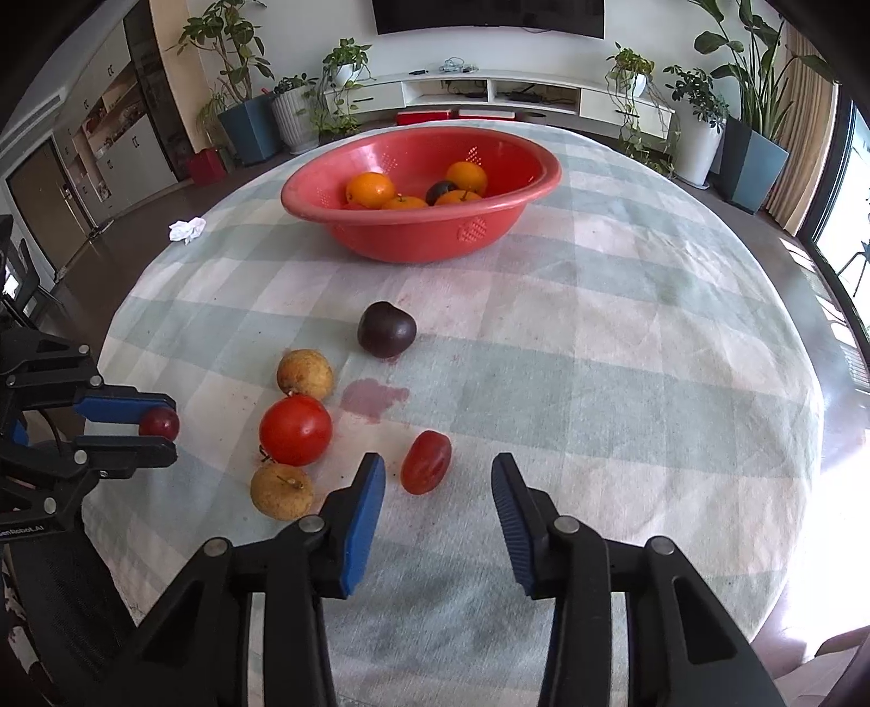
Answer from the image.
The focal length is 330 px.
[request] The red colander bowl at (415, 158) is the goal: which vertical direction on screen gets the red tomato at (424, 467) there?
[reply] up
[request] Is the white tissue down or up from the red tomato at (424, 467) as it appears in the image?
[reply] up
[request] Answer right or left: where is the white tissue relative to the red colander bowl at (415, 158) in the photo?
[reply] left
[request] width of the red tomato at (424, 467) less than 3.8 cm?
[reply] yes
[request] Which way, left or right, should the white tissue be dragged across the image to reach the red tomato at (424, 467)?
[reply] right
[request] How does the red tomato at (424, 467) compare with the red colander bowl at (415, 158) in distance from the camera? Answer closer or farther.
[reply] closer
